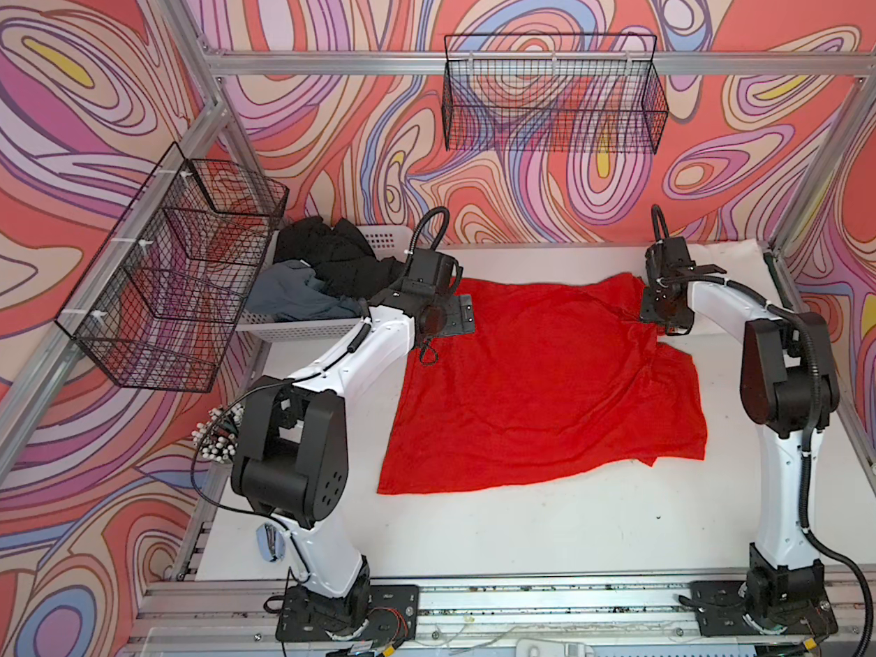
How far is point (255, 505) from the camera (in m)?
0.499
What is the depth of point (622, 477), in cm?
88.6
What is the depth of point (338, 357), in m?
0.548
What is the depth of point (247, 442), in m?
0.487
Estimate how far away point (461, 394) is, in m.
0.981
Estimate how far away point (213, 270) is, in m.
0.961
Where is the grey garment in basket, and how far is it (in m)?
(289, 292), 1.010 m
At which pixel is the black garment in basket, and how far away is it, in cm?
(342, 257), 107.9 cm
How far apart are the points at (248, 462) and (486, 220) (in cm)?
84.5
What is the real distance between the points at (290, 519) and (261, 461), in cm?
7.4
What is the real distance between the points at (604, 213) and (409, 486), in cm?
74.8
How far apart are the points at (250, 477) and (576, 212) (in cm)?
92.2
